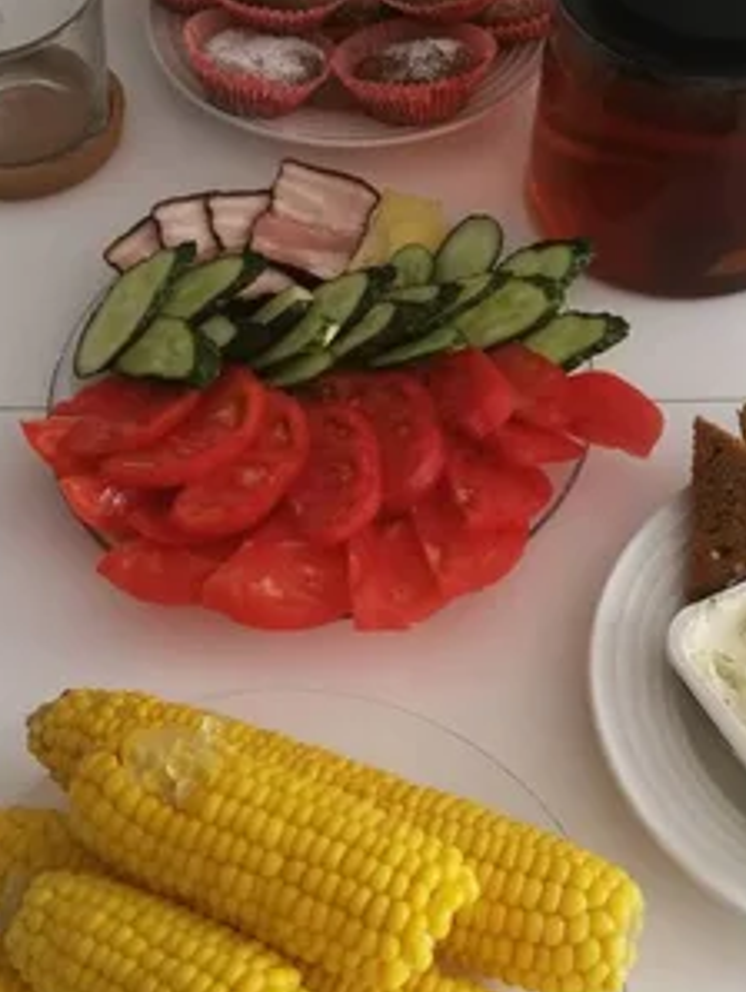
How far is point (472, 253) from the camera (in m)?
1.072
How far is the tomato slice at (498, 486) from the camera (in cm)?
94.6
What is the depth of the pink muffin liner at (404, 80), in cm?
117.3
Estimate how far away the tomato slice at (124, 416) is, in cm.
96.7
